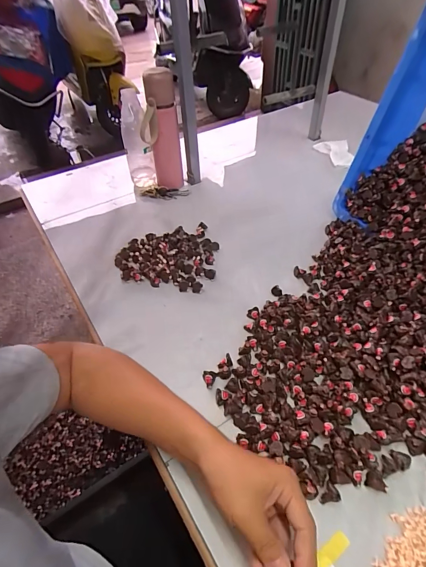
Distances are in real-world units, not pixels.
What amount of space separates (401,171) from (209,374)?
514 millimetres

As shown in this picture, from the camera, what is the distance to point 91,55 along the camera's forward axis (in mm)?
2378

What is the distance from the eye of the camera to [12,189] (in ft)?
8.19

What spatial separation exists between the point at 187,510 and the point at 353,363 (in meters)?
0.29

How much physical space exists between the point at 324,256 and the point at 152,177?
48.1 cm

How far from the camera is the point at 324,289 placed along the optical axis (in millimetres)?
607

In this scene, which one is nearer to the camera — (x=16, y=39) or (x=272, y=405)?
(x=272, y=405)

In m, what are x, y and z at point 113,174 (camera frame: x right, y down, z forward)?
(-0.270, -0.296, 0.914)

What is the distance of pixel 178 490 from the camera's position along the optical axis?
1.339ft

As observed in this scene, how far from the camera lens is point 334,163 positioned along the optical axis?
92.1cm

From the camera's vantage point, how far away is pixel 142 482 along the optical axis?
0.87 metres

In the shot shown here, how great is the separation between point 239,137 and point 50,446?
118.2 cm

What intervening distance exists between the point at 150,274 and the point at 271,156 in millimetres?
629

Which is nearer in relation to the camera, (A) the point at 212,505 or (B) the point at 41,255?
(A) the point at 212,505

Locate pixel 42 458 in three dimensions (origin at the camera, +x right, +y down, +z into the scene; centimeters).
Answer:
(-53.6, 54.8, 105.7)

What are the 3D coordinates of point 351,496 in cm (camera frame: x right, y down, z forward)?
(16.0, 24.7, 39.0)

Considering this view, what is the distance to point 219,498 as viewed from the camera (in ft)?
1.07

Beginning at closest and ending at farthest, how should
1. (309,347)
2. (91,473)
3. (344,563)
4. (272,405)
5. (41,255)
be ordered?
1. (344,563)
2. (272,405)
3. (309,347)
4. (91,473)
5. (41,255)

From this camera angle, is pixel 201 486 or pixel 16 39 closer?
pixel 201 486

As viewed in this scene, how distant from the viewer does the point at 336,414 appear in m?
0.44

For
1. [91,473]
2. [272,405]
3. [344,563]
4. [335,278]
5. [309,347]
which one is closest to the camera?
[344,563]

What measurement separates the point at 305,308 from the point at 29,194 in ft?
2.34

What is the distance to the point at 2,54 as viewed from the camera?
199.1 cm
